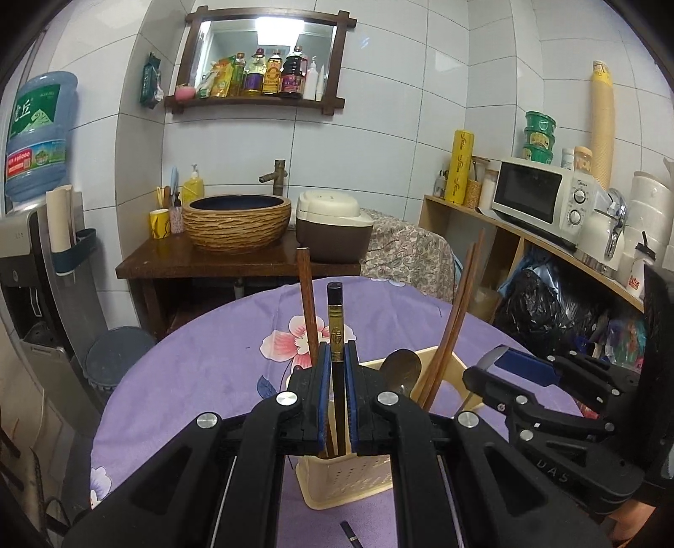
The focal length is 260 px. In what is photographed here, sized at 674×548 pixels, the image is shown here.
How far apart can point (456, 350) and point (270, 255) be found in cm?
57.4

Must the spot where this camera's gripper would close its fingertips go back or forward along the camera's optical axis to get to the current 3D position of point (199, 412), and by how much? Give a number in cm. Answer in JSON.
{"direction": "forward", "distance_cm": 13.4}

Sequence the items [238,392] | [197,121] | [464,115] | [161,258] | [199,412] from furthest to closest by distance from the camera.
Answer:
[464,115]
[197,121]
[161,258]
[238,392]
[199,412]

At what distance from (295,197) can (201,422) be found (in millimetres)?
1125

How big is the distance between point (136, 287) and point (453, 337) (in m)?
0.929

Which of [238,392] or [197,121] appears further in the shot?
[197,121]

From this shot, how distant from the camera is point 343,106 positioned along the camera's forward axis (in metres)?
0.931

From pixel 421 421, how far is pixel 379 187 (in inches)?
48.29

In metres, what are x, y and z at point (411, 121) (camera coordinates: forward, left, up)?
(1.047, -0.360, 0.788)

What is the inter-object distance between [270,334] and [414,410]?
1.258ft

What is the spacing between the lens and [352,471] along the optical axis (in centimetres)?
13.4

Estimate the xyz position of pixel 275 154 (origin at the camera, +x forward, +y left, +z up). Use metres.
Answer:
(0.983, 0.264, 0.548)

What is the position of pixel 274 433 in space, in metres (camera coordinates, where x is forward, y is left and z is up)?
(0.063, 0.018, -0.043)

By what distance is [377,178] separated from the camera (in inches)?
45.22

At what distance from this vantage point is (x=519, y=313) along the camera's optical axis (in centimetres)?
65.7

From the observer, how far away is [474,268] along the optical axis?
7.94 inches

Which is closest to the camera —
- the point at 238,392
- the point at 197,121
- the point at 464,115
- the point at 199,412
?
the point at 199,412

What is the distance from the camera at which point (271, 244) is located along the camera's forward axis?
84.2 centimetres

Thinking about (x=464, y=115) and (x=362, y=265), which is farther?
(x=464, y=115)

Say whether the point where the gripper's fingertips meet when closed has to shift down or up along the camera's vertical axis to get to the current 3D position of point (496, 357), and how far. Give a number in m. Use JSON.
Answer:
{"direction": "down", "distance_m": 0.020}

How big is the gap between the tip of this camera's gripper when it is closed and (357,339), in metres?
0.326

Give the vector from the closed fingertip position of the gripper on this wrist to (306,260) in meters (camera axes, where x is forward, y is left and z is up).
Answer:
(0.021, 0.018, 0.048)

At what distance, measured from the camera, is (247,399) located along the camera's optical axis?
0.986 feet

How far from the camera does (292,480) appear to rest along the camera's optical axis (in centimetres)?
21.2

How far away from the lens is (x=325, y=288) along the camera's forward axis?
0.556 m

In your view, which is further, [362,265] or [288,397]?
[362,265]

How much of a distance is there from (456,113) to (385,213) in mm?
711
